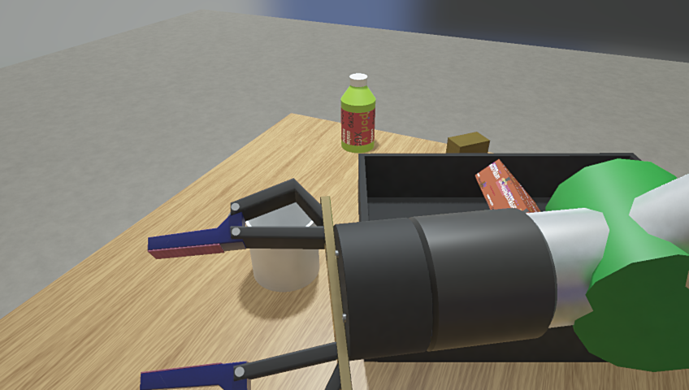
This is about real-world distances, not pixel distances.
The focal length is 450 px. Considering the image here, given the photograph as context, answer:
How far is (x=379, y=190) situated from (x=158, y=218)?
0.33m

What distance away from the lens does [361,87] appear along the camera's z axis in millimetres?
773

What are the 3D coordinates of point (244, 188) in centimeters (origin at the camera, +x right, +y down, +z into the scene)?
(-15.9, -1.1, 72.7)

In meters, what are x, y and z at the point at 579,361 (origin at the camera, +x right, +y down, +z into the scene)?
(0.235, 0.167, 0.455)

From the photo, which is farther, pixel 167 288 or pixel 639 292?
pixel 167 288

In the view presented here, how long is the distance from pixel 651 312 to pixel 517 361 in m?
0.25

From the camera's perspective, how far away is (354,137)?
2.643ft

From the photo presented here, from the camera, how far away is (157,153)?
2.74m

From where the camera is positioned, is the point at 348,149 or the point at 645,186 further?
the point at 348,149

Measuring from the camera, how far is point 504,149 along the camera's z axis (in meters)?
2.77

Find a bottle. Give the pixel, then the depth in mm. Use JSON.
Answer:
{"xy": [357, 116], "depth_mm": 783}

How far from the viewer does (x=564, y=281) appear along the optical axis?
233 millimetres

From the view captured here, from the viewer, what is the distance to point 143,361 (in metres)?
0.46

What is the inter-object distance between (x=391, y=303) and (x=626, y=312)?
0.13m

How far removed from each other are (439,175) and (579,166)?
204mm

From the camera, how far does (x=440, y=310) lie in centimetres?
22.2

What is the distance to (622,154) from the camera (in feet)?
2.16

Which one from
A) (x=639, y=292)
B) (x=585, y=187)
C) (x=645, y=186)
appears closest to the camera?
(x=639, y=292)
